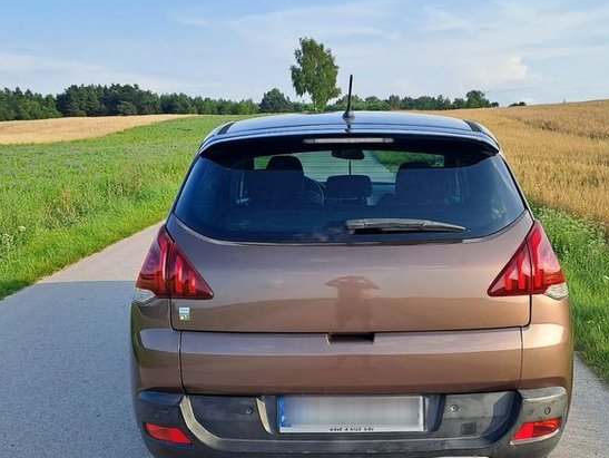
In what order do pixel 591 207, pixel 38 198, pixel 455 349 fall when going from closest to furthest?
pixel 455 349 < pixel 591 207 < pixel 38 198

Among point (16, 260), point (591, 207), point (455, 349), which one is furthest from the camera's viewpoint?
point (591, 207)

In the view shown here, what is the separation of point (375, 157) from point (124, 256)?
531 cm

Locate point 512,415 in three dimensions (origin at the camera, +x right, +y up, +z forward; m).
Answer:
(0.78, -0.70, 2.47)

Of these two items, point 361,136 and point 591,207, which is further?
point 591,207

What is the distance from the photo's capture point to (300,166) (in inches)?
114

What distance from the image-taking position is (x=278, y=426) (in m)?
2.51

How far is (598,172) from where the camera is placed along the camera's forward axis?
607 inches

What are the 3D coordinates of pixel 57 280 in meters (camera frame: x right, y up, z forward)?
(-2.59, -0.54, 7.32)

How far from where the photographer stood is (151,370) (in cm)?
259

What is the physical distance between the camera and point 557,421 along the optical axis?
99.8 inches

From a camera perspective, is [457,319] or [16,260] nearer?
[457,319]

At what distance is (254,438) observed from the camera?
8.28ft

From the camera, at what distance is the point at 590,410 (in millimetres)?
3626

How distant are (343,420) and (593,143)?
95.7ft

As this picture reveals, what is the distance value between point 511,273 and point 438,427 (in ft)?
2.07

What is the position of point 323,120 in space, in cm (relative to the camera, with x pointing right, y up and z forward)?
(9, 52, 325)

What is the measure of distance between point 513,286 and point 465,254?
22cm

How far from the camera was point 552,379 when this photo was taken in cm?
249

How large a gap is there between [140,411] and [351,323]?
91 cm

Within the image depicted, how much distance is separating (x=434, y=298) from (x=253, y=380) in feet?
2.37

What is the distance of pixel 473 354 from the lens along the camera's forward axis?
7.88 ft
